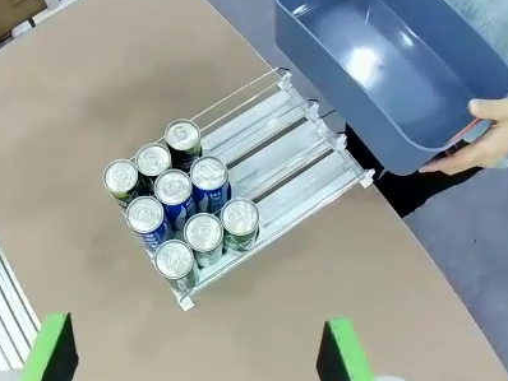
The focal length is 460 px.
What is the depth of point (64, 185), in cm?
79.4
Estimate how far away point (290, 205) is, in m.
0.738
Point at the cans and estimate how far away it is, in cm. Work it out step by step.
Pixel: (174, 209)
Opposite edges: (163, 205), (192, 192)
Apparent span = sqrt((192 - 163)^2 + (205 - 192)^2) = 32 px
Physical span ≈ 4.3 cm
Distance = focal length * physical span / apparent span = 460 * 4.3 / 32 = 61.8 cm
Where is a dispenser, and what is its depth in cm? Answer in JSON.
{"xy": [286, 145], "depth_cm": 77.4}
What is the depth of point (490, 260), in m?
1.543
